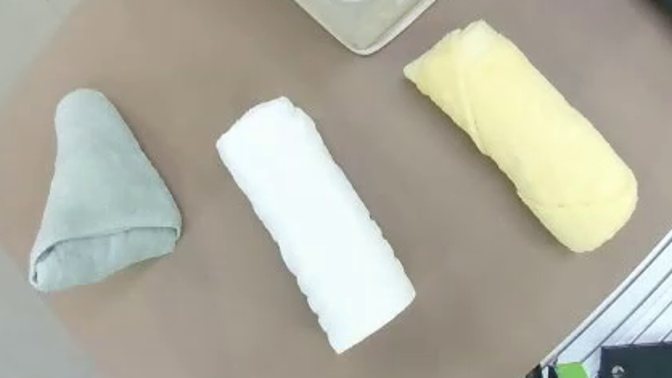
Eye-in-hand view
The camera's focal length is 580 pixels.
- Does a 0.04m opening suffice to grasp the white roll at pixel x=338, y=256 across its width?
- No
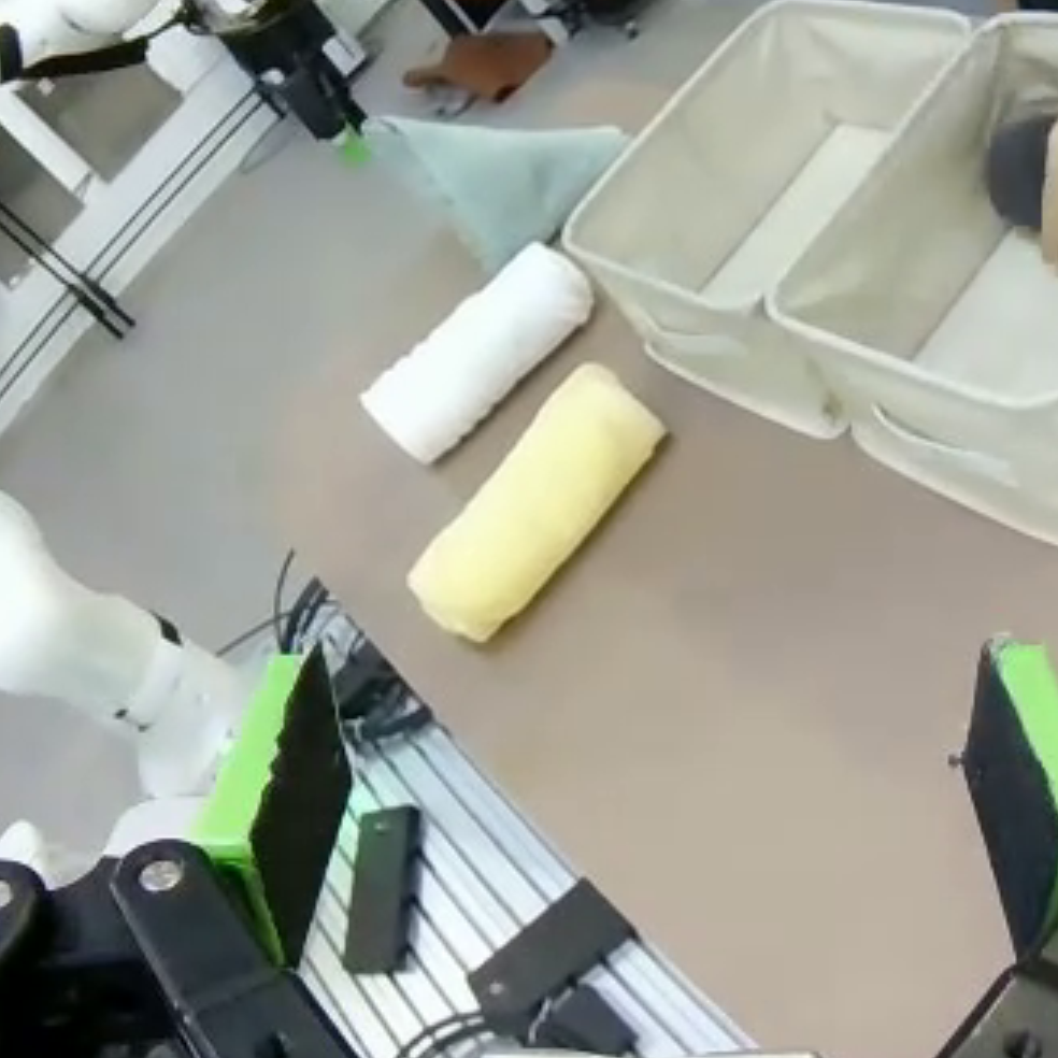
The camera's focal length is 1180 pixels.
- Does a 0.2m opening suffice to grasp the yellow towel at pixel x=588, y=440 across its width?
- Yes
